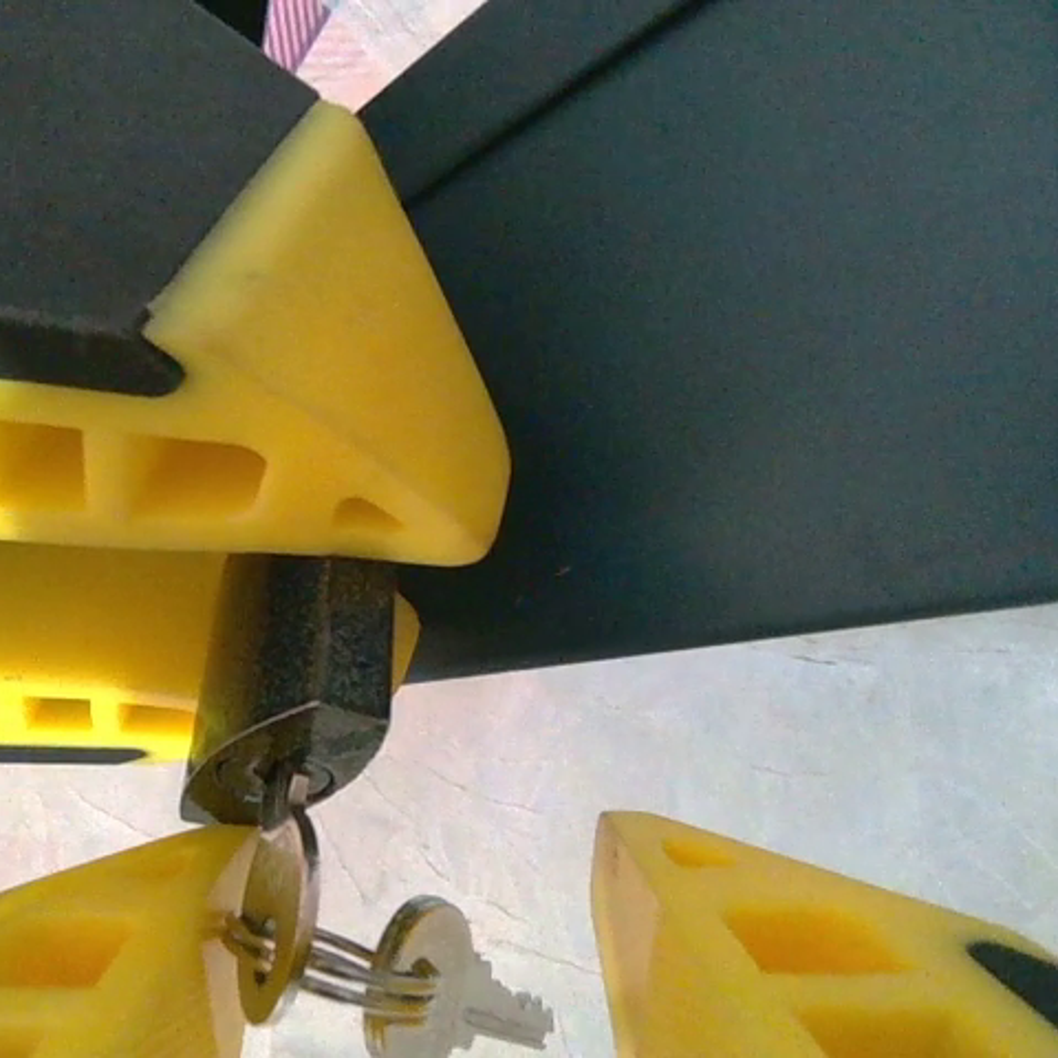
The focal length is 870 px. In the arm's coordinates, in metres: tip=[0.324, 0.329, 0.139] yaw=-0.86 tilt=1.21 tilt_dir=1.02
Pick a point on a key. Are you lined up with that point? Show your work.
Key: pixel (274, 891)
Spot straight below the gripper: (422, 858)
Offset right in the picture ≈ -0.008 m
Offset up in the picture ≈ -0.005 m
Picture right, in the arm's axes = (cos(yaw), sin(yaw)) = (cos(-0.86), sin(-0.86)) = (0.652, -0.758)
Picture up, in the arm's axes = (-sin(yaw), cos(yaw)) = (0.758, 0.652)
Move = offset right × picture right + offset up × picture up = -0.008 × (0.652, -0.758) + (-0.005) × (0.758, 0.652) = (-0.009, 0.003) m
Goal = tip + move = (0.324, 0.329) + (-0.009, 0.003) = (0.315, 0.332) m
Distance to move = √((-0.009)² + 0.003²) = 0.009 m
Lined up (within 0.02 m)? 0.009 < 0.02, so yes
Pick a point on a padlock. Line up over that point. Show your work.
Padlock: pixel (292, 673)
Spot straight below the gripper: (422, 858)
Offset right in the picture ≈ 0.007 m (as if seen from straight overhead; perspective puts the point's pixel left of the landing spot)
Offset up in the picture ≈ 0.008 m
Picture right, in the arm's axes = (cos(yaw), sin(yaw)) = (cos(-0.86), sin(-0.86)) = (0.652, -0.758)
Picture up, in the arm's axes = (-sin(yaw), cos(yaw)) = (0.758, 0.652)
Move = offset right × picture right + offset up × picture up = 0.007 × (0.652, -0.758) + 0.008 × (0.758, 0.652) = (0.011, 0.000) m
Goal = tip + move = (0.324, 0.329) + (0.011, 0.000) = (0.335, 0.329) m
Distance to move = √(0.011² + 0.000²) = 0.011 m
Lined up before moving (within 0.02 m)? 0.011 < 0.02, so yes
